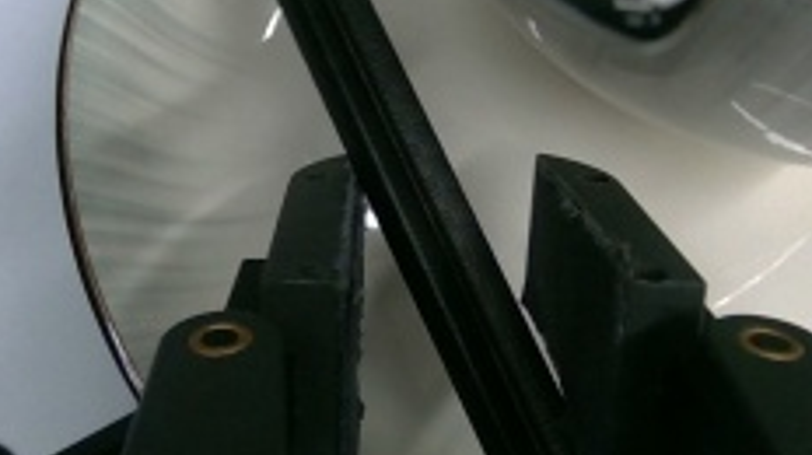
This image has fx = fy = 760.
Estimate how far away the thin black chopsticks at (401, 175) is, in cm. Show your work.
Physical size ≈ 1.0 cm
Opposite edges: (369, 191), (445, 154)
Apparent size = √((445 - 369)² + (191 - 154)²) = 85 px
Depth = focal length × physical size / apparent size = 760 × 1.0 / 85 = 8.9 cm
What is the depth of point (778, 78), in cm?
7.8
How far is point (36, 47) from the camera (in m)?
0.143
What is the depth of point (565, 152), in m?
0.135
